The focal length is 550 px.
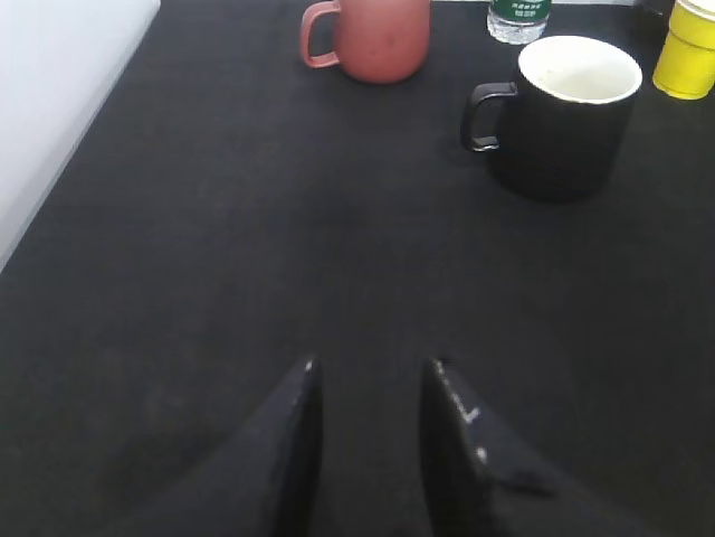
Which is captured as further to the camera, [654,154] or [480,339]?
[654,154]

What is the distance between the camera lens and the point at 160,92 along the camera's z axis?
1.647ft

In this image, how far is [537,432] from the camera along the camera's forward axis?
0.285 meters

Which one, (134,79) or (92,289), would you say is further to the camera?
(134,79)

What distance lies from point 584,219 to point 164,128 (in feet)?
1.120

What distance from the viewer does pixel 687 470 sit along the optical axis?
0.273 meters

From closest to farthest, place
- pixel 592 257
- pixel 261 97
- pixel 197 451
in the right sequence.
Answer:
pixel 197 451
pixel 592 257
pixel 261 97

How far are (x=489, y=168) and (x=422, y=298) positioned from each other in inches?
5.42

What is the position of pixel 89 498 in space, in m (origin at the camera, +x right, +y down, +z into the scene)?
(-0.129, 0.120, 0.268)

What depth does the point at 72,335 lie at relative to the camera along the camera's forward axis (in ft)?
1.081

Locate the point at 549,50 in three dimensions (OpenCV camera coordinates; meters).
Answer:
(0.135, -0.141, 0.391)

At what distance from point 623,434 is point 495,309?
0.310ft

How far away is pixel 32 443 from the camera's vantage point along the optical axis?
0.287 metres

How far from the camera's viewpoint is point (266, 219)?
0.392 metres

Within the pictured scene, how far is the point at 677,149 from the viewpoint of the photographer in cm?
44.1

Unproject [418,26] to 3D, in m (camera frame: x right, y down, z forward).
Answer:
(0.054, -0.197, 0.487)

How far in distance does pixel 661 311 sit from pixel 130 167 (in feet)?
1.274

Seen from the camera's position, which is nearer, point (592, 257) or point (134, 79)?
point (592, 257)

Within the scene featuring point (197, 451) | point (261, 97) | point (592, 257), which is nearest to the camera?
point (197, 451)

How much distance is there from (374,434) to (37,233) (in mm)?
275

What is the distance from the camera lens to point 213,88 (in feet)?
1.656

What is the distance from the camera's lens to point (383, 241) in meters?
0.377

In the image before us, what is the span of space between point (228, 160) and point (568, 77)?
26.1 centimetres
